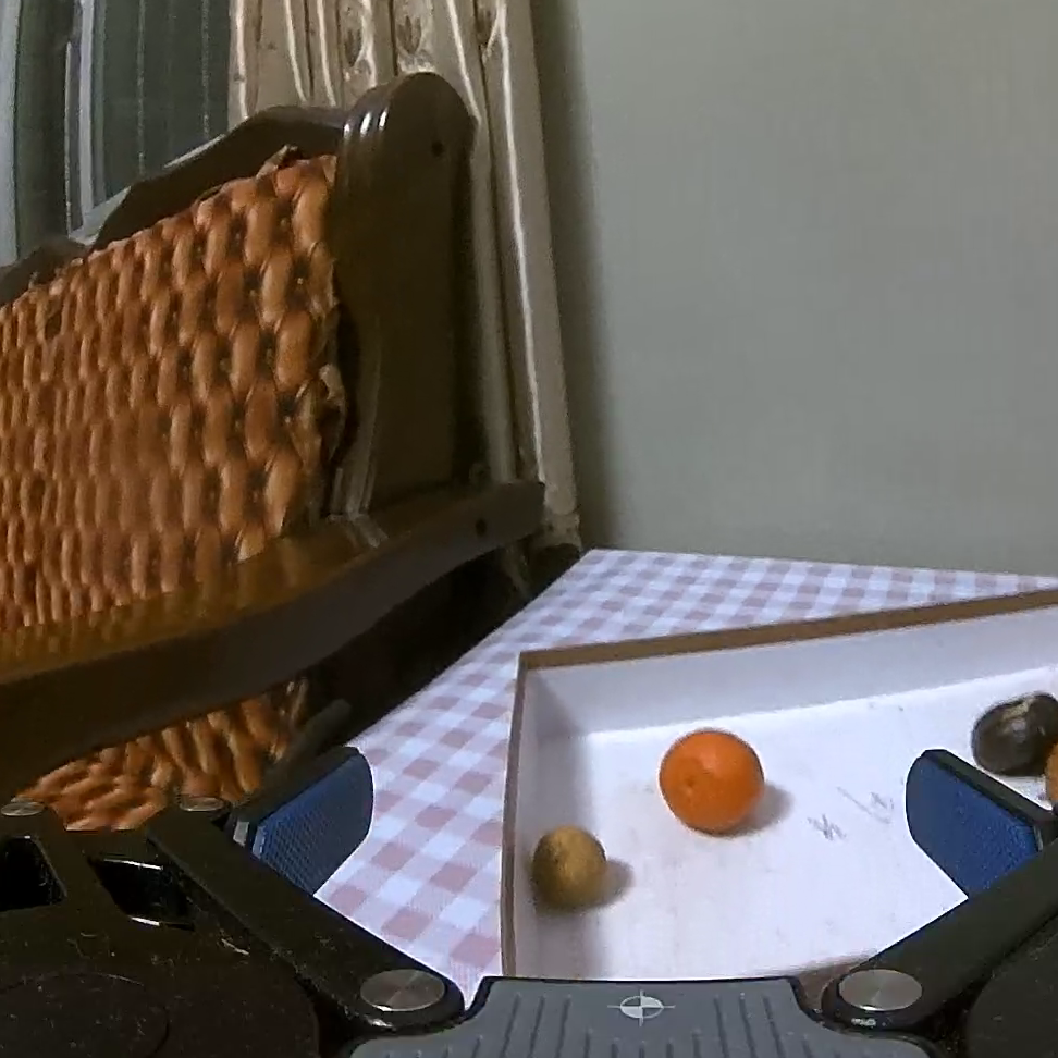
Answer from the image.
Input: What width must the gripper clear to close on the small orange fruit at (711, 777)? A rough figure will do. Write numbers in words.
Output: Thirty-eight millimetres.
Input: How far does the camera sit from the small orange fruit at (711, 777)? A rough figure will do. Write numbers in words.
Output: Two hundred eighty-six millimetres.
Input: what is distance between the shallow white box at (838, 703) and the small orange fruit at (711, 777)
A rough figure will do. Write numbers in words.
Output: One hundred twenty-one millimetres.
